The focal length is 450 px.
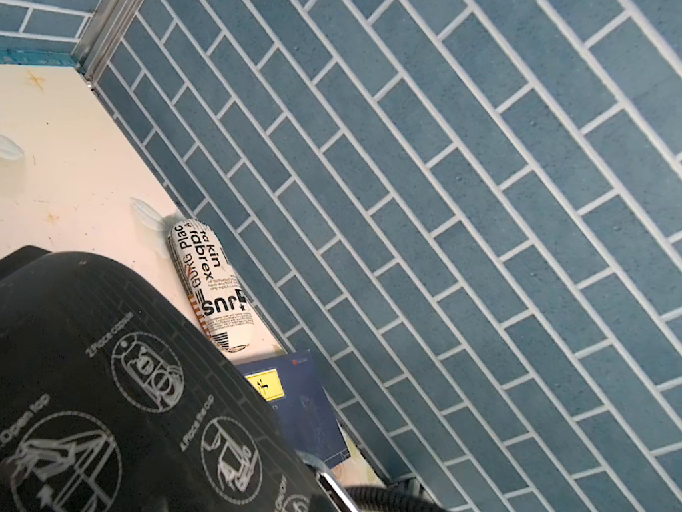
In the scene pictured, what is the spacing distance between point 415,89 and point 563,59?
5.10 inches

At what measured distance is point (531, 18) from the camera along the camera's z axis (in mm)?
468

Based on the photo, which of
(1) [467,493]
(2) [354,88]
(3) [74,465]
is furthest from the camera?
(1) [467,493]

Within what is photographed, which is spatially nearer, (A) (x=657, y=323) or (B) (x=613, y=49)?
(B) (x=613, y=49)

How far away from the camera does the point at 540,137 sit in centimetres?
50.0

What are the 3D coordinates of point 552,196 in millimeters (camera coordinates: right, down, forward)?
(203, -57, 516)

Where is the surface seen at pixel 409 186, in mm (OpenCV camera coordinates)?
(70, -74, 542)

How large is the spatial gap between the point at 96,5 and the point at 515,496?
803 millimetres

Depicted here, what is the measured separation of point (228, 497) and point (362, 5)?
495mm

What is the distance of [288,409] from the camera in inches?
20.03

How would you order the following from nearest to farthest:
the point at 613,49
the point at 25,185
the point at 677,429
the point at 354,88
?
the point at 25,185
the point at 613,49
the point at 354,88
the point at 677,429

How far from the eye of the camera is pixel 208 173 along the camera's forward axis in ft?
1.94

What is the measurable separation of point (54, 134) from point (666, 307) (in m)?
0.65

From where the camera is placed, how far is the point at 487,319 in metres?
0.57

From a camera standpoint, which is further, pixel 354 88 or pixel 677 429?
pixel 677 429

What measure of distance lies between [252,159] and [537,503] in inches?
21.36

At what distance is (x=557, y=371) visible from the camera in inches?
22.69

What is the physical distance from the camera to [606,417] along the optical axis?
582mm

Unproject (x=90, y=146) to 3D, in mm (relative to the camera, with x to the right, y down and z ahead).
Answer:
(-295, -121, 471)

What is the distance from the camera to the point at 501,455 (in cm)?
63.0

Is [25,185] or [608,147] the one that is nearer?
[25,185]

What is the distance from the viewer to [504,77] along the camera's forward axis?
48.8cm

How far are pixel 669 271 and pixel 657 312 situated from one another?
4.2 centimetres
